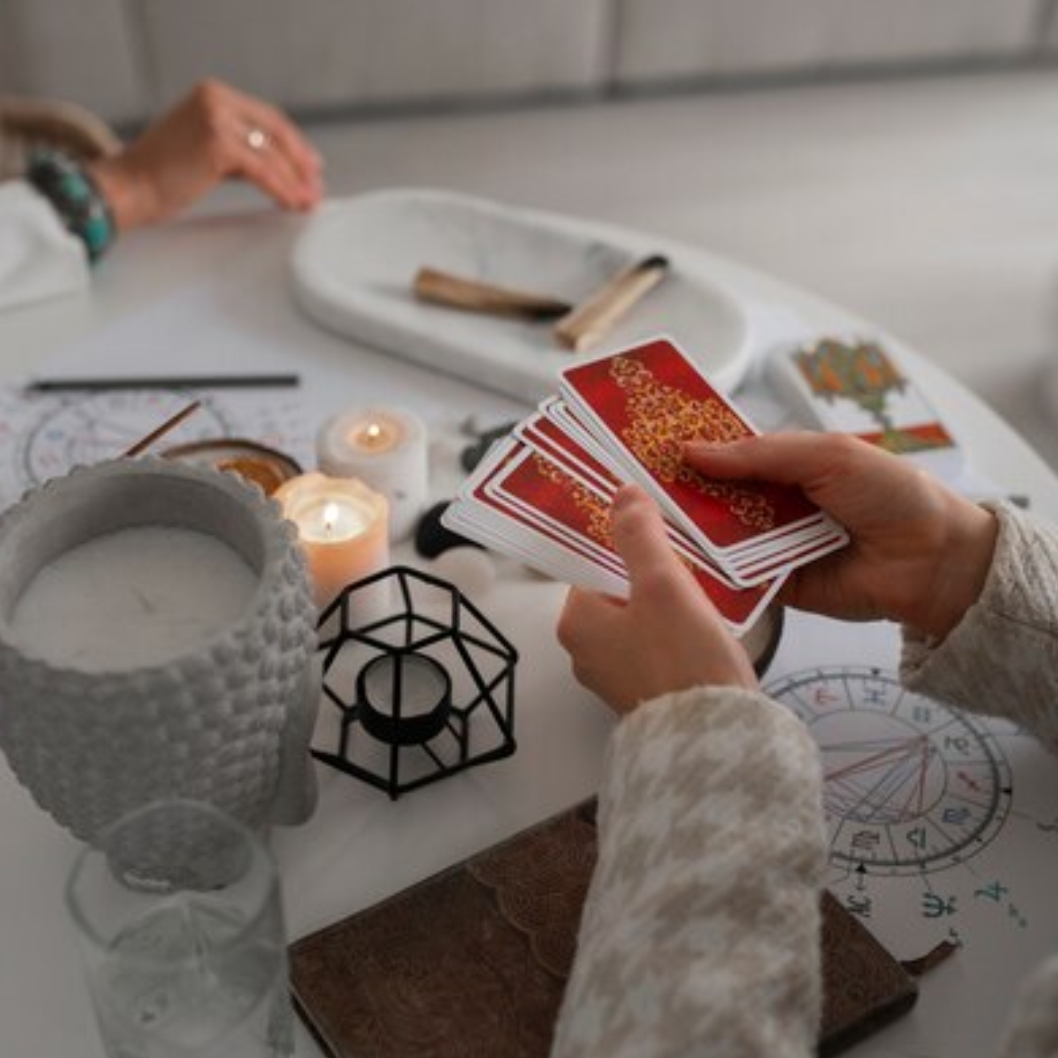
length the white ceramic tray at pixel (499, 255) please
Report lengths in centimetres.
Roughly 23.3 cm.
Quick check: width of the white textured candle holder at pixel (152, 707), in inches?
5.7 in, roughly.
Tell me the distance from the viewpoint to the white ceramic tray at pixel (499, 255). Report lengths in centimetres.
Depth: 111.5 cm.
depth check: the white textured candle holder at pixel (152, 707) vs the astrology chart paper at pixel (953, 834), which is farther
That's the astrology chart paper.
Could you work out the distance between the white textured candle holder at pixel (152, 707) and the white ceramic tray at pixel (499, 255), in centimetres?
The distance is about 47.1 cm.
